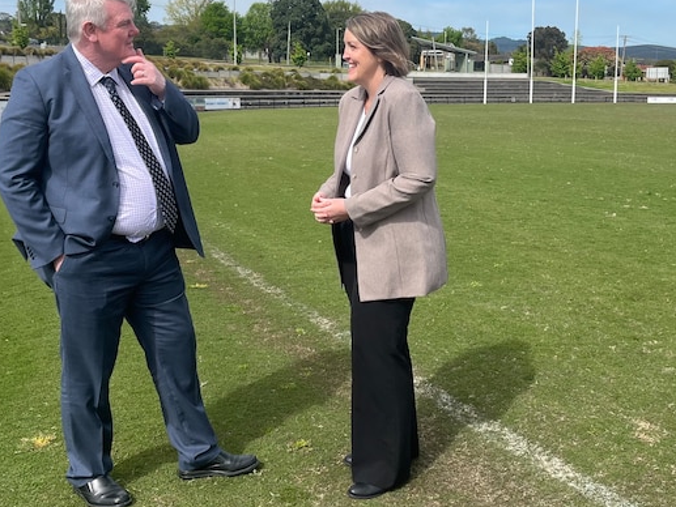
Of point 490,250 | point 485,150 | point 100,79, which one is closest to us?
point 100,79

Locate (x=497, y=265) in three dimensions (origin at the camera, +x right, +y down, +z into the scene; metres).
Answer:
(1.50, 0.12, 7.13)

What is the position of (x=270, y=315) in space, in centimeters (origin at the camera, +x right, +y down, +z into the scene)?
(-52, 47, 594)

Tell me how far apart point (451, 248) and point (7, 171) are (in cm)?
555

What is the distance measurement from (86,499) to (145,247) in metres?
1.09

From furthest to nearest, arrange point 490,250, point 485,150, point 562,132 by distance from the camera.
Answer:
point 562,132
point 485,150
point 490,250

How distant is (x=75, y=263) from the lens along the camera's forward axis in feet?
9.79

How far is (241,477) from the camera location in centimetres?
347

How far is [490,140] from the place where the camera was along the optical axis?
21.0m

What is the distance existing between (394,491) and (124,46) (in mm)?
2126

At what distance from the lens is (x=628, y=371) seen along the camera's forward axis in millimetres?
4464

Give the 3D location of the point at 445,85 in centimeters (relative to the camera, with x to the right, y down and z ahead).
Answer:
(949, -1487, 6640)

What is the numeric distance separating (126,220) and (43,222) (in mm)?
293

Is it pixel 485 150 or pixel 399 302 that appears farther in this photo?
pixel 485 150

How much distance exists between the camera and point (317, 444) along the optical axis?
3.77 metres

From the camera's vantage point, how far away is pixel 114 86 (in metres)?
3.06

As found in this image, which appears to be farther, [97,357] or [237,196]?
[237,196]

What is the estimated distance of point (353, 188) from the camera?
10.2 feet

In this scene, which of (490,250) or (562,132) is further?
(562,132)

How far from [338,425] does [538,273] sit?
3.42 m

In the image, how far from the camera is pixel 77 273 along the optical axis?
2996mm

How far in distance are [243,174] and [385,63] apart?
11689 mm

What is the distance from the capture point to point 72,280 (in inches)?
118
